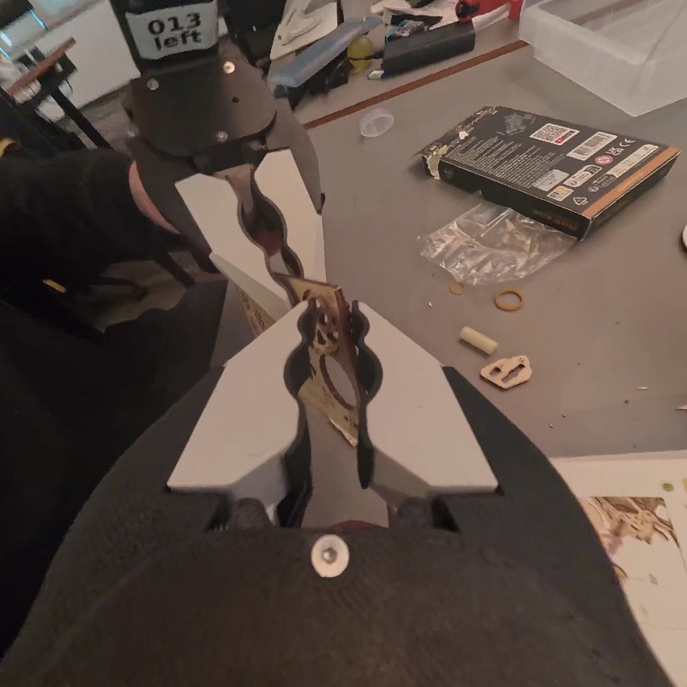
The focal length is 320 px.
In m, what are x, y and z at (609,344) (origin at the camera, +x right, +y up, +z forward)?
(0.174, 0.000, 0.216)

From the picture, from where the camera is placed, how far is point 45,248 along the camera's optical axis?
256mm

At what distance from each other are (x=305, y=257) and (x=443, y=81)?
0.458m

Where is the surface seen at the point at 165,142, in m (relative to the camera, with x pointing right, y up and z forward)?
(-0.089, 0.101, 0.155)

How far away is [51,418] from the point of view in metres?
0.213

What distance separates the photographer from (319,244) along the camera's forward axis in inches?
6.66

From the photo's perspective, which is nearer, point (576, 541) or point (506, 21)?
point (576, 541)

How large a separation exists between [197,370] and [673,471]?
34.0cm

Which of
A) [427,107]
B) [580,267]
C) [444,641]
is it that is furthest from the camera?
[427,107]

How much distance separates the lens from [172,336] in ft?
1.175

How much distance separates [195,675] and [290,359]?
6.7 cm

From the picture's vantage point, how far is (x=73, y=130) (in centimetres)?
324.3

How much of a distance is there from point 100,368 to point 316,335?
242 mm

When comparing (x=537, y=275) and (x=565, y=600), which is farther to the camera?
(x=537, y=275)

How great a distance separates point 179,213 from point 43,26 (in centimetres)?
531.8

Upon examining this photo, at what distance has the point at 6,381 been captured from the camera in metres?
0.201

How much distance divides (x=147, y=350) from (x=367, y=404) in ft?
1.161

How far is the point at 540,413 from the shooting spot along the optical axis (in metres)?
0.208

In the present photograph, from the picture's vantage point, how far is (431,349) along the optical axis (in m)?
0.252

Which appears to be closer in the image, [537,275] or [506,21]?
[537,275]

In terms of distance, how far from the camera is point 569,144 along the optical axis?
27.9cm

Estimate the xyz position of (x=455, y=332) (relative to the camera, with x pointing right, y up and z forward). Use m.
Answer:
(0.087, 0.009, 0.253)

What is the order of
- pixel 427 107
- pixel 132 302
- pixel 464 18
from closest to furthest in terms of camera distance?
1. pixel 427 107
2. pixel 464 18
3. pixel 132 302
